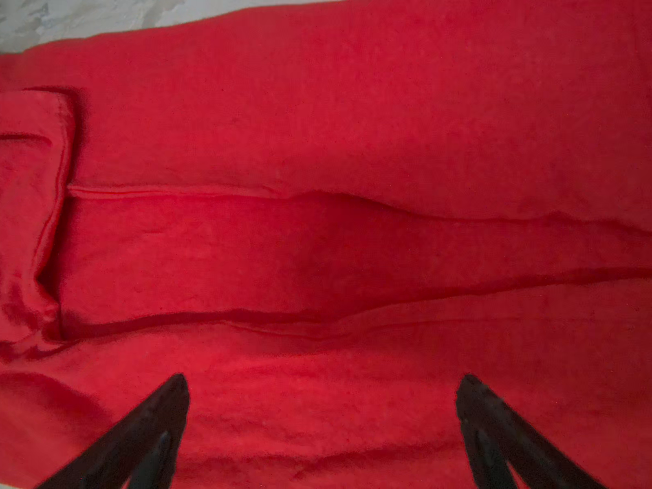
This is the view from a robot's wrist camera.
Q: Where along the depth axis is the spot at pixel (x=378, y=33), counting from the camera? A rough figure will do.
A: The camera is 15 cm from the spot at pixel (x=378, y=33).
Q: Not the pixel distance, the real one: how far is the spot at pixel (x=578, y=342) from the spot at pixel (x=441, y=34)? A rough figure will do.
A: roughly 16 cm
Q: Let me know the depth of the spot at pixel (x=614, y=333). A rough figure will do.
A: Looks like 13 cm.
Q: Not the pixel distance, the real one: how far is the spot at pixel (x=378, y=33) from the spot at pixel (x=462, y=71)? A rough figure will do.
A: The distance is about 5 cm.
Q: Could you check if the spot at pixel (x=42, y=259) is closer to the camera than 30 cm? Reply YES or NO.
A: YES
Q: How far back from the lens is the spot at pixel (x=462, y=71)? A rough figure will do.
A: The camera is 14 cm from the spot at pixel (x=462, y=71).
Q: Looking at this photo, what's the depth of the spot at pixel (x=441, y=34)? A rough figure will do.
A: That's 14 cm.
